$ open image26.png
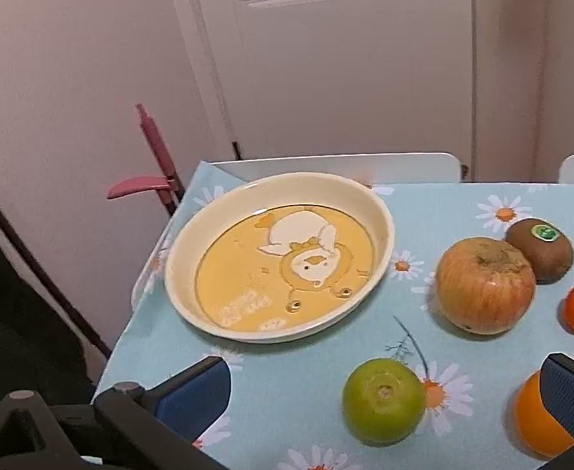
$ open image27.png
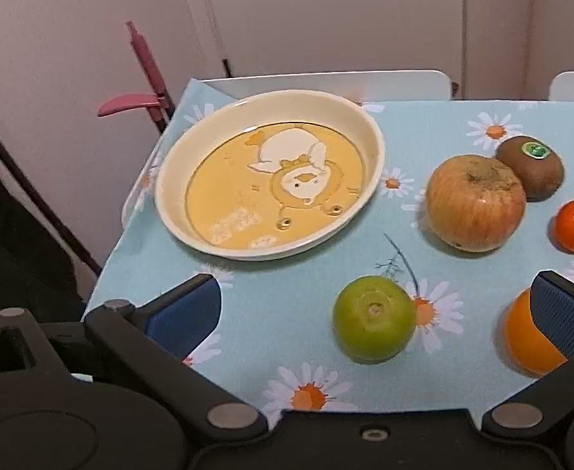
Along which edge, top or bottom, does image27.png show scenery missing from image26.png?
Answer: bottom
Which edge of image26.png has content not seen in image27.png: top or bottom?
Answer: top
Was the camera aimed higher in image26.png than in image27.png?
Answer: yes
